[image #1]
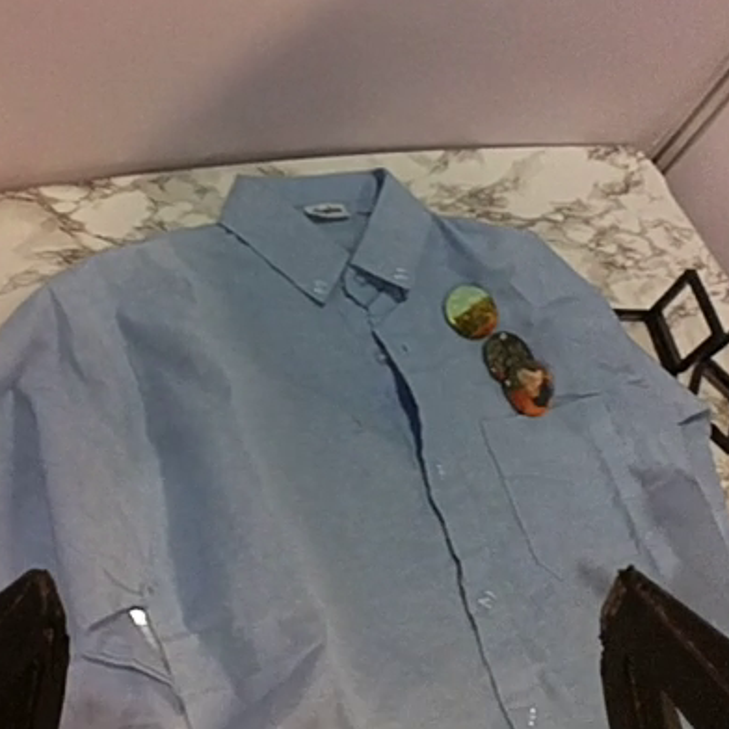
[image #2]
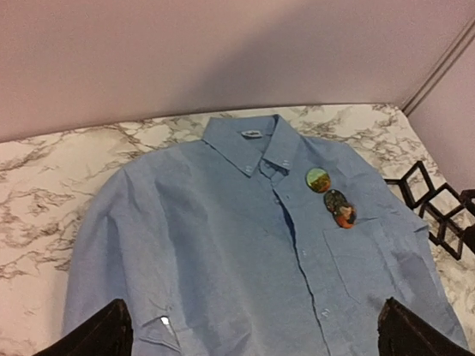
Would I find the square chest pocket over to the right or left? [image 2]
Right.
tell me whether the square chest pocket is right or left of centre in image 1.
Right.
